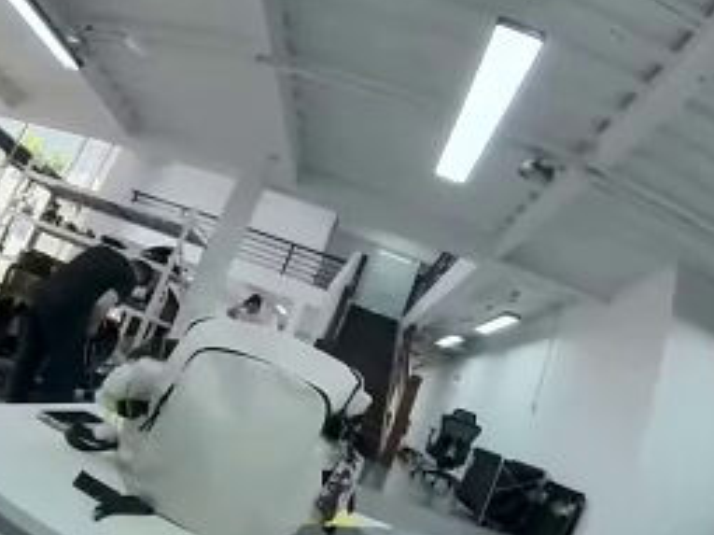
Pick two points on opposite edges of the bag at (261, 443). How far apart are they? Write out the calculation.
Physical size: about 27.6 cm
Edge pixels: (157, 393), (326, 474)
Size in pixels = sqrt((326 - 157)^2 + (474 - 393)^2) = 187 px
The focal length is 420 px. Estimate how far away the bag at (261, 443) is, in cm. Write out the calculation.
Distance = focal length * physical size / size in pixels = 420 * 27.6 / 187 = 62.0 cm
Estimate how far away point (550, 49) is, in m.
1.69
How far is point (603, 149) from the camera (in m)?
2.04
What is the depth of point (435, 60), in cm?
208.4
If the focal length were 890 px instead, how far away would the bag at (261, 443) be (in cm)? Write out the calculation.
Distance = focal length * physical size / size in pixels = 890 * 27.6 / 187 = 131.4 cm
